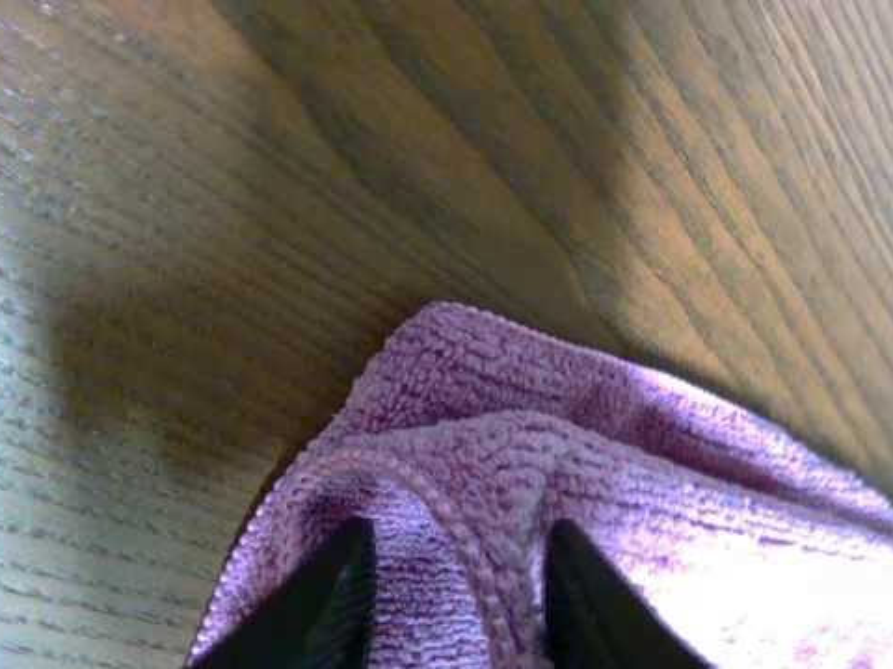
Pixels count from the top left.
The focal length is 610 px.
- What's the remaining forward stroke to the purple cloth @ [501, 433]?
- The purple cloth @ [501, 433]: 0.014 meters.
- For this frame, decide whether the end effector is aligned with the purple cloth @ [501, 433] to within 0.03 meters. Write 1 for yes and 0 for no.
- 1
